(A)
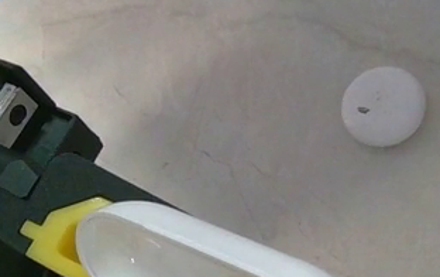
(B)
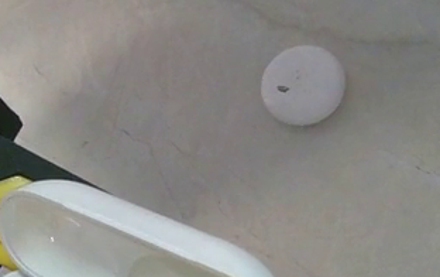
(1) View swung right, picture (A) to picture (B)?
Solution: Yes.
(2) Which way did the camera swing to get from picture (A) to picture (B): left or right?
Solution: Right.
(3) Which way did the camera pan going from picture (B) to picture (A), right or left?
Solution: Left.
